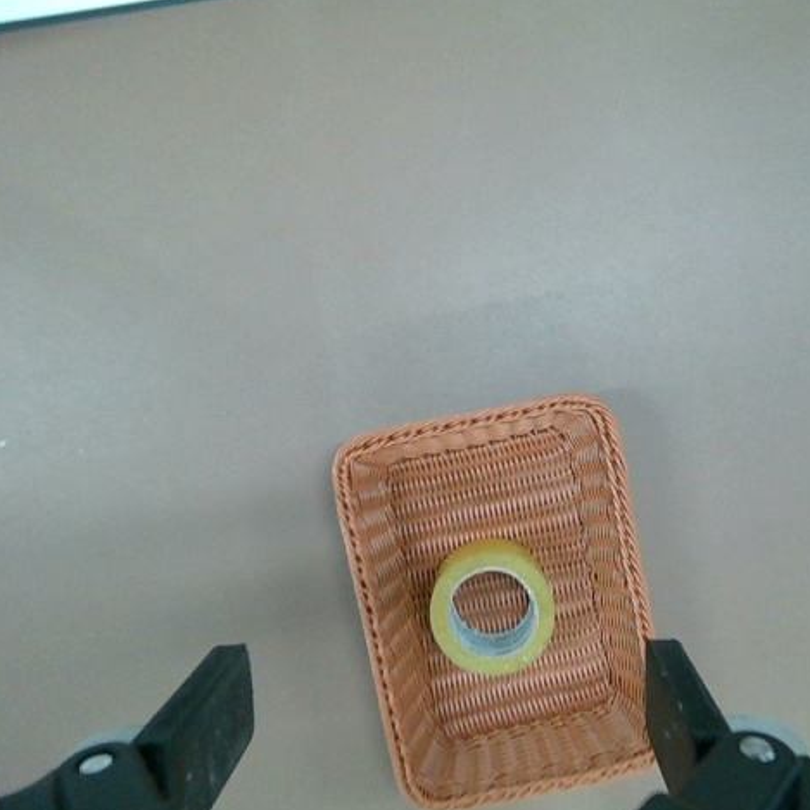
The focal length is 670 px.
Is the tape too wide for a 3 inches grip?
Options: Yes | No
Yes
Tell me if the tape is up or down from the basket near (532, 472) in this photo.
Options: down | up
down
